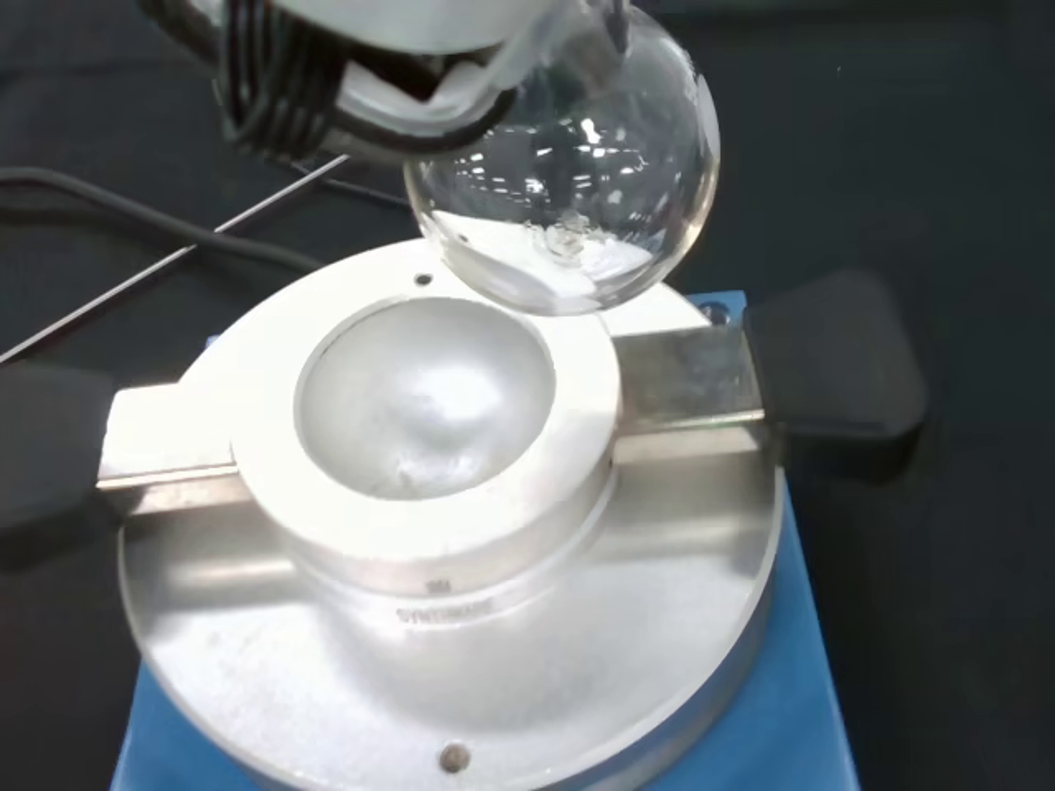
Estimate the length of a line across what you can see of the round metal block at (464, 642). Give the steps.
True span ≈ 12.0 cm
Opposite edges: (155, 676), (764, 611)
Span in pixels = √((764 − 155)² + (676 − 611)²) = 612 px
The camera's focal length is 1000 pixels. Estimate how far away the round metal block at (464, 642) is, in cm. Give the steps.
Depth = focal length × true span / span in pixels = 1000 × 12.0 / 612 = 19.6 cm
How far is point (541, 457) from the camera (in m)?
0.188
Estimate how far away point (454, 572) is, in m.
0.185
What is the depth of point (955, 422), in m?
0.331
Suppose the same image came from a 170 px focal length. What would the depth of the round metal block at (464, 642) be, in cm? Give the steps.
Depth = focal length × true span / span in pixels = 170 × 12.0 / 612 = 3.3 cm
